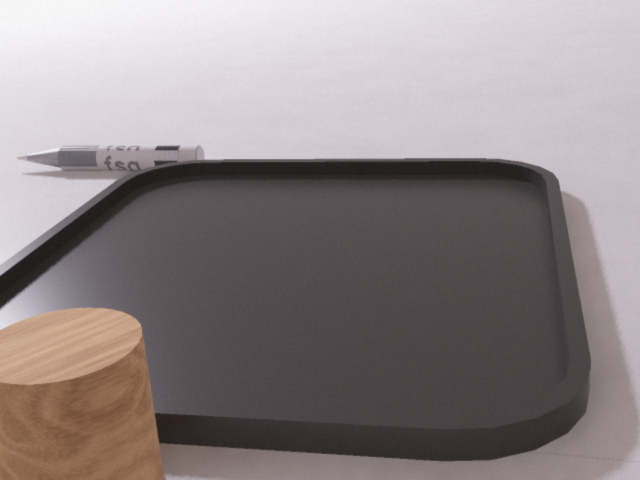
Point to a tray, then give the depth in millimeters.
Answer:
(333,302), 395 millimeters

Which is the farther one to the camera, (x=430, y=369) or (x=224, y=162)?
(x=224, y=162)

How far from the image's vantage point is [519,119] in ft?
2.320

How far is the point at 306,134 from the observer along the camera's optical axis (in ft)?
2.308

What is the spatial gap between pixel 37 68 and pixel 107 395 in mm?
955

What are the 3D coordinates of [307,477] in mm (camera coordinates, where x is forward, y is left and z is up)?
(280, 4, -76)

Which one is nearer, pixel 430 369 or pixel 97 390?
pixel 97 390

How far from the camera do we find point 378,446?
0.938 feet

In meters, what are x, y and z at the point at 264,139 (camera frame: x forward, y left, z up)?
(0.697, 0.044, 0.080)

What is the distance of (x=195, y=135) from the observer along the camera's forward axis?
723 millimetres

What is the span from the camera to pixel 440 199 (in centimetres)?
52.1

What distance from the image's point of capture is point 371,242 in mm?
462

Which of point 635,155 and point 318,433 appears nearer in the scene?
point 318,433

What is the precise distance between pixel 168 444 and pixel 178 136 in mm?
454

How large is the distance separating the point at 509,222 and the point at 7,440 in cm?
30.6

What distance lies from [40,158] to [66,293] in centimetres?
25.0

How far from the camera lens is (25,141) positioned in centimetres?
74.0

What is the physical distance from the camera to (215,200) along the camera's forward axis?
54.6 cm
